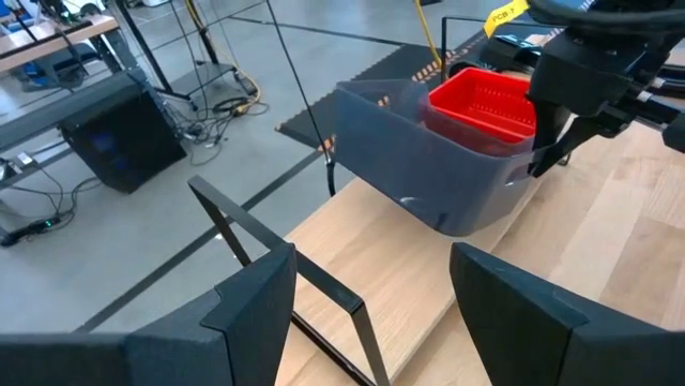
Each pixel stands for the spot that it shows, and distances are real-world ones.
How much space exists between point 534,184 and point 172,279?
172.0cm

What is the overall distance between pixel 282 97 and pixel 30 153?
74.40 inches

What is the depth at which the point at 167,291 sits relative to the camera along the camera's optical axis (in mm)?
1645

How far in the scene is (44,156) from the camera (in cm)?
251.0

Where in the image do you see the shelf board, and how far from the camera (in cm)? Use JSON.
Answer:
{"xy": [368, 247], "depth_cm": 39.5}

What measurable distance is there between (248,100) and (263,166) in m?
1.025

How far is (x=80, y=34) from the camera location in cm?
201.6

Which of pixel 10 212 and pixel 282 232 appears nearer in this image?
pixel 282 232

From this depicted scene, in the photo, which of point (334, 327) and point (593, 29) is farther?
point (334, 327)

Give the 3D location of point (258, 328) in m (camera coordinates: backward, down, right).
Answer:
(-0.069, 0.026, -0.017)

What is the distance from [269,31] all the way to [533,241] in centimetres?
454.5

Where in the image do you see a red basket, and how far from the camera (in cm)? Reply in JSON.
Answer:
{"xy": [484, 99], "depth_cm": 49.9}

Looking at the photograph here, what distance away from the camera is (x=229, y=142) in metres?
2.553

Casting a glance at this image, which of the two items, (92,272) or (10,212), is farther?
(10,212)

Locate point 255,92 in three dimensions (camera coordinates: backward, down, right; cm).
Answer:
(-307.6, -92.3, -80.3)

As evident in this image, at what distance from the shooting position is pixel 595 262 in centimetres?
37.9

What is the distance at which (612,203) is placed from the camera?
43.1 cm

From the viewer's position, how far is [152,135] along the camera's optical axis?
232.0 centimetres

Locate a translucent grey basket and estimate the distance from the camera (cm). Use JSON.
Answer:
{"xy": [429, 171], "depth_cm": 32.0}

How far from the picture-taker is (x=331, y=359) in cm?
35.8
